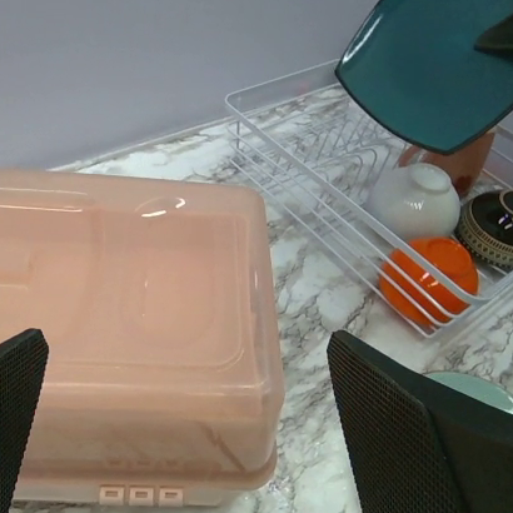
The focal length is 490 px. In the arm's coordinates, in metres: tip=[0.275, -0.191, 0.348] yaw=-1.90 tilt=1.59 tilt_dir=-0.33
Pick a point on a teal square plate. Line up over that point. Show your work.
Teal square plate: pixel (413, 70)
Going straight down, the gripper lands at: (178, 482)
Error right in the image ≈ 0.214 m
Error up in the image ≈ 0.381 m
Image right, in the arm's axes = (cos(yaw), sin(yaw)) = (cos(-1.90), sin(-1.90)) = (-0.323, -0.946)
Image up, in the arm's axes = (-sin(yaw), cos(yaw)) = (0.946, -0.323)
Move = error right × image right + error up × image up = 0.214 × (-0.323, -0.946) + 0.381 × (0.946, -0.323) = (0.291, -0.326) m
Target = tip + move = (0.275, -0.191) + (0.291, -0.326) = (0.566, -0.517) m
Length of the move = √(0.291² + (-0.326)²) = 0.437 m
Lined up to begin with (within 0.02 m)? 0.437 ≥ 0.02, so no
